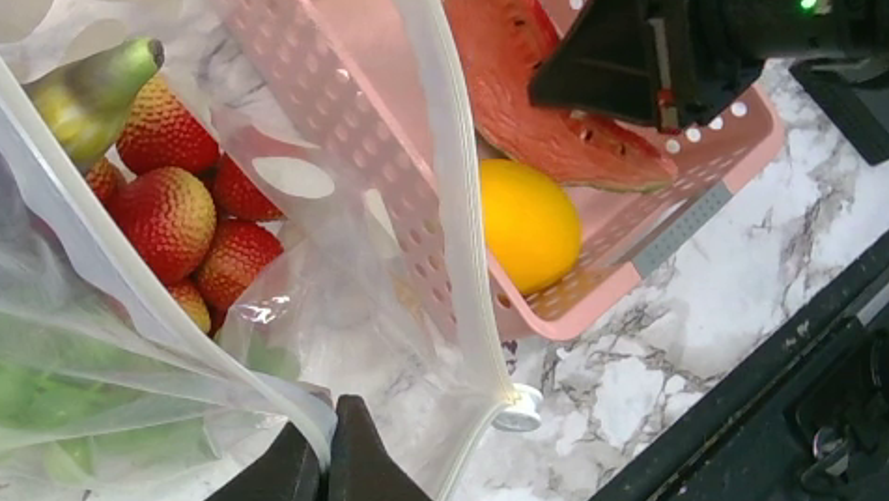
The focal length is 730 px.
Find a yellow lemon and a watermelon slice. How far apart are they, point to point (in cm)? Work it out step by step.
Yellow lemon: at (531, 215), depth ≈ 33.8 cm
Watermelon slice: at (505, 36), depth ≈ 35.6 cm
Gap across the image ≈ 9.1 cm
Depth gap = 35.6 − 33.8 = 1.8 cm
Straight-line distance = √(gap across the image² + depth gap²) = √(9.1² + 1.8²) = 9.3 cm
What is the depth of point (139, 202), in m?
0.248
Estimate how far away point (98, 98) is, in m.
0.166
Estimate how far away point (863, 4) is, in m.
0.226
